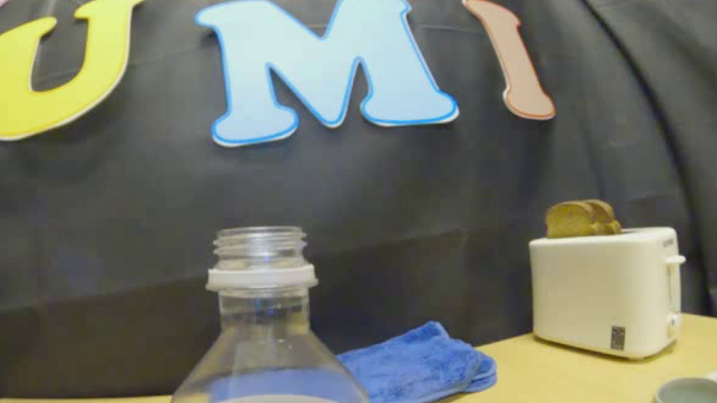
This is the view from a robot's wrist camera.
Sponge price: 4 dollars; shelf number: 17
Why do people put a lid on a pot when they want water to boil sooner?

A lid traps heat and steam, so the water heats up faster.

am i right that the folded blue towel @ column 417, row 365 is further from camera than the point at column 561, row 386

yep

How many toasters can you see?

There is one toaster.

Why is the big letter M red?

The letter M isn't red; it's light blue.

How much distance lies between the point at column 509, row 260 and the folded blue towel @ column 417, row 365, point to point? Tell me briefly.

~24.0 cm

I'd like the distance from the camera to the point at column 108, row 186. Tell me briefly.

That's 42.2 cm.

Between the point at column 406, row 210 and the point at column 199, row 136, what's the distance? Tell me briefly.

approx 28.6 cm

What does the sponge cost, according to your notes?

4 dollars

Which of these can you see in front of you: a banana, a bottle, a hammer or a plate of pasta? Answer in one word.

Bottle

